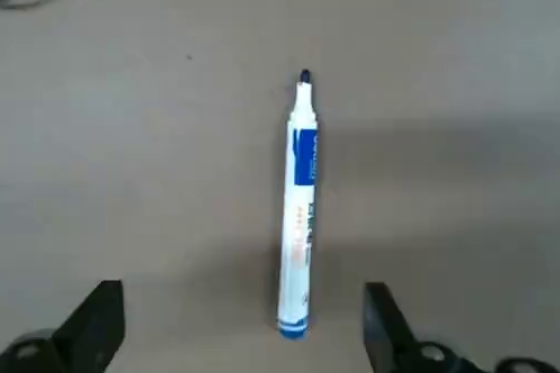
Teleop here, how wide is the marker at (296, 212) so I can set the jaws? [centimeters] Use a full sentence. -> The span of the marker at (296, 212) from edge to edge is 1.7 cm.
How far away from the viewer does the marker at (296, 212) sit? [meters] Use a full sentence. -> Along the camera's viewing axis, the marker at (296, 212) is 0.220 m out.
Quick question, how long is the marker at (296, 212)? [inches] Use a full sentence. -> End to end, the marker at (296, 212) spans about 5.4 in.
